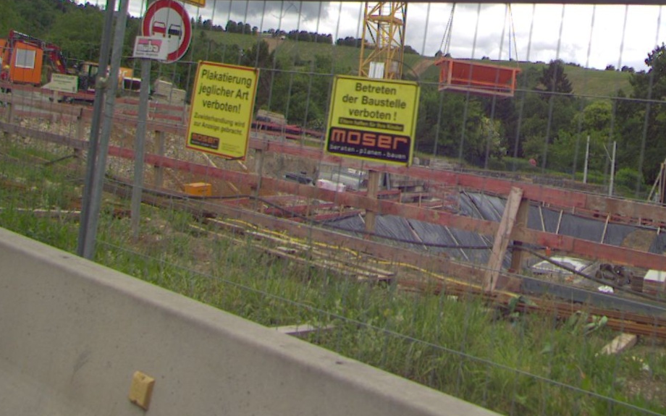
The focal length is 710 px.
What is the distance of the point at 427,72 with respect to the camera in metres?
2.57

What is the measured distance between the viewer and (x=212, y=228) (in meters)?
8.63

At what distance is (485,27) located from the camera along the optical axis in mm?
2380

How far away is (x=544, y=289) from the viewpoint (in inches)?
1493

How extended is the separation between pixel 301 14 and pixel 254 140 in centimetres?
57

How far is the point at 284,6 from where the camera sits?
2.92m

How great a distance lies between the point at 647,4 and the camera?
1990mm

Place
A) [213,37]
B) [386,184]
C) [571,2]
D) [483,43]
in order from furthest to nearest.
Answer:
[213,37]
[386,184]
[483,43]
[571,2]

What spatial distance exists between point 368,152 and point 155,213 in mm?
6960

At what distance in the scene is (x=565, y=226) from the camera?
5138cm

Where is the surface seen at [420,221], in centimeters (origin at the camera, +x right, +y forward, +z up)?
(107, 862, -15)

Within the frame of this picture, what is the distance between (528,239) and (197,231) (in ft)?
12.0

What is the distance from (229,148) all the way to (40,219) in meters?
3.95

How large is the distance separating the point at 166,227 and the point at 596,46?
6.81m

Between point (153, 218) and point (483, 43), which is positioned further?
point (153, 218)

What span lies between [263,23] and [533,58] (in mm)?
1278

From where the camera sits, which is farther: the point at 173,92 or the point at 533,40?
the point at 173,92

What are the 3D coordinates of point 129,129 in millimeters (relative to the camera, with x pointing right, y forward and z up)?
(-985, 3737, 382)

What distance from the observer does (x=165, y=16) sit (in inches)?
273

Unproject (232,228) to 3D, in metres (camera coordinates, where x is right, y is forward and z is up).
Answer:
(-1.21, 9.39, -0.22)

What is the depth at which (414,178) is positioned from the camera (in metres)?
2.62

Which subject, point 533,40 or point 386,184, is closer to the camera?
point 533,40

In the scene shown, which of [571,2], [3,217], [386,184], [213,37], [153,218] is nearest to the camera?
[571,2]
